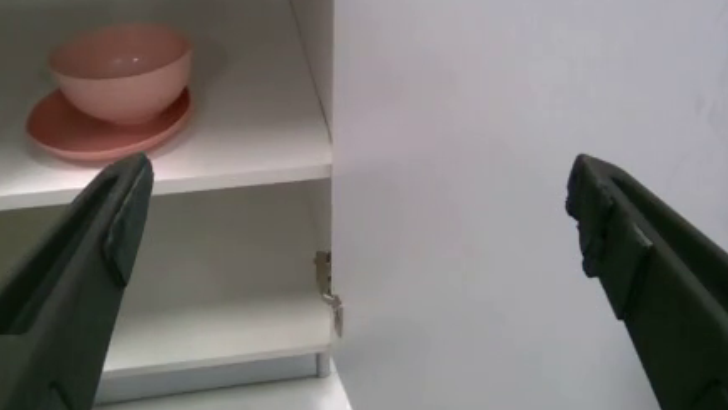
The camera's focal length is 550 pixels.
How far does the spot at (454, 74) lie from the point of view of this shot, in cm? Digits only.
26.2
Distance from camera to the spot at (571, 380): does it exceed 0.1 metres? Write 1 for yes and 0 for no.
1
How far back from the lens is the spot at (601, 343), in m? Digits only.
0.210
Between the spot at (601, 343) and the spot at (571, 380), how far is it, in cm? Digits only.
3.1
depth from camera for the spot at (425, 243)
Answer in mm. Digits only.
337
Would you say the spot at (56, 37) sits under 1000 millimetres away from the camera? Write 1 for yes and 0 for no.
1
